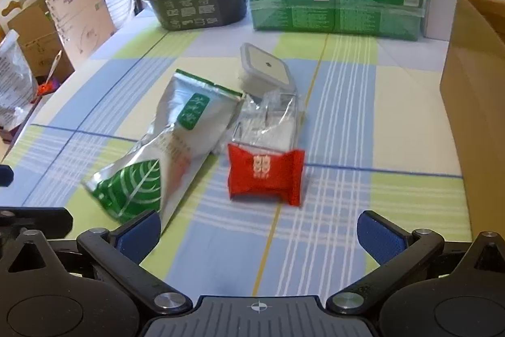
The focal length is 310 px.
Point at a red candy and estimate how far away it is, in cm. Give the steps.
Pixel: (276, 175)
Edge pixels: (229, 172), (301, 178)
Apparent size = sqrt((301 - 229)^2 + (178 - 172)^2) = 72 px
Real size: about 5.8 cm
Distance = focal length * real size / apparent size = 310 * 5.8 / 72 = 25.0 cm
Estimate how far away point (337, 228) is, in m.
0.223
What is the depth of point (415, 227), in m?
0.211
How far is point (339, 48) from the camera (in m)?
0.403
